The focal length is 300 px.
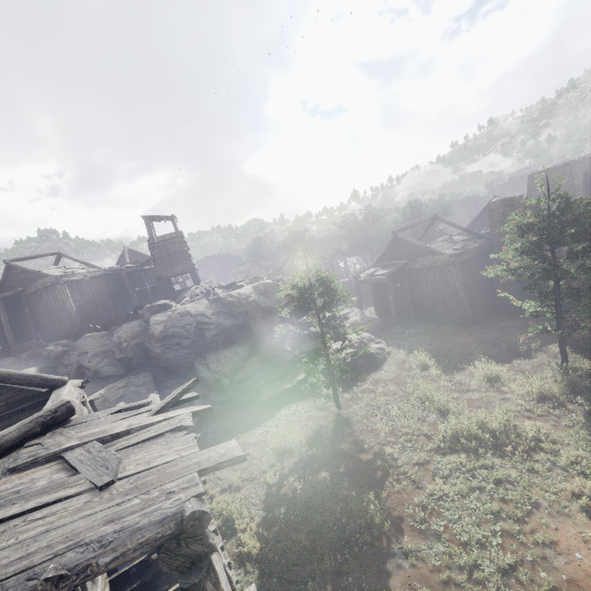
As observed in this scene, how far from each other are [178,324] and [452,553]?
18.1m

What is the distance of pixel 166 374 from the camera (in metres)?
20.4

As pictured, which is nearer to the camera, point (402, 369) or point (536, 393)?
point (536, 393)

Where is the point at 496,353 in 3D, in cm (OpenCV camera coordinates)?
(1158, 333, 1703)

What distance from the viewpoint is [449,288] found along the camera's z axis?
22641 mm

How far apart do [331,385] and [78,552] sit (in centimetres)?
1204

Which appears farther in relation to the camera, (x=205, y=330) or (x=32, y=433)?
(x=205, y=330)

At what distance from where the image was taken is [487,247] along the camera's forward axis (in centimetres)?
2328

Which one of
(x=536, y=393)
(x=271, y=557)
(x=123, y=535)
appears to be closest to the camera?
(x=123, y=535)

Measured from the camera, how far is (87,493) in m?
3.99

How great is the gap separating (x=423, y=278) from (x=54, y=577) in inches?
1009

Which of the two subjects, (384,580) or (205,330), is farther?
(205,330)

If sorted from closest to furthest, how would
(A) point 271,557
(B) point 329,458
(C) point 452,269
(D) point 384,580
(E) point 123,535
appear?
(E) point 123,535 → (D) point 384,580 → (A) point 271,557 → (B) point 329,458 → (C) point 452,269

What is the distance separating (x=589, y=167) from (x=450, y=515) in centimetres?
4322

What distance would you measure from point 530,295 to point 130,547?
25829mm

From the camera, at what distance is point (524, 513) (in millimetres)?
7930

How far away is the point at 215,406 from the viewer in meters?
17.6

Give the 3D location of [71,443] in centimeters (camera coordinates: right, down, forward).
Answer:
(-401, 265, 529)

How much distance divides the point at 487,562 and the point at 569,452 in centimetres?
511

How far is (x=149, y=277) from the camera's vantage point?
38.0 meters

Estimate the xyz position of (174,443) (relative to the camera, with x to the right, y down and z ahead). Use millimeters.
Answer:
(-2071, 2527, 5039)

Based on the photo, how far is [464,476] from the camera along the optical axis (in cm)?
959

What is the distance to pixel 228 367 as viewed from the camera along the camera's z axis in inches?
712
